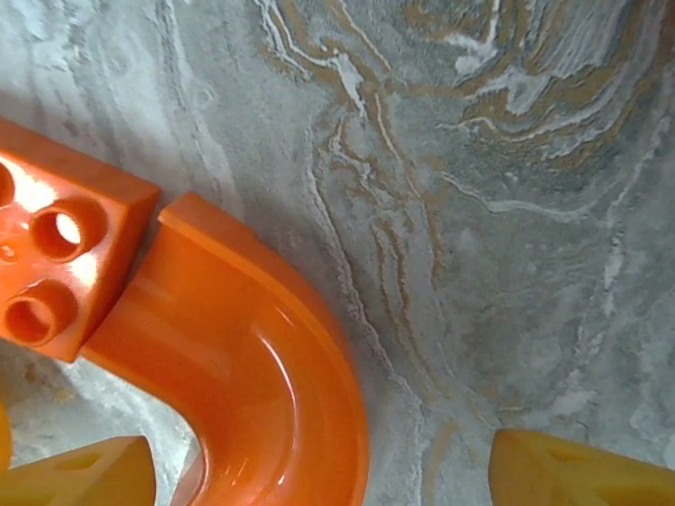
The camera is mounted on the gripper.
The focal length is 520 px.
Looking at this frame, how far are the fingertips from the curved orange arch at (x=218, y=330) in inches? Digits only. 1.2
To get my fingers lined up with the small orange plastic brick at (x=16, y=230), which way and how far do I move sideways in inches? 2.0 to the left
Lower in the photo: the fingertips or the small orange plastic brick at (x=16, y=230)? the fingertips
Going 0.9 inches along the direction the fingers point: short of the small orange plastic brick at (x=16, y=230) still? no
